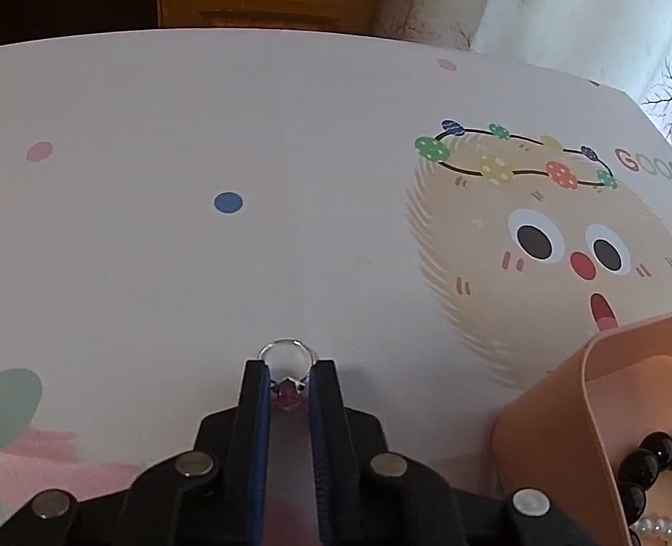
the spot at (192, 420) distance from lens:
121 millimetres
the spot at (252, 257) distance from viewpoint:
156 millimetres
est. distance the spot at (618, 176) to the spot at (121, 107):
279 millimetres
more remote of the spot at (424, 197) and the spot at (618, 176):
the spot at (618, 176)
spatial distance the spot at (31, 196) to the spot at (272, 189):
98 millimetres
the spot at (31, 196) depth (from camera):
152 millimetres
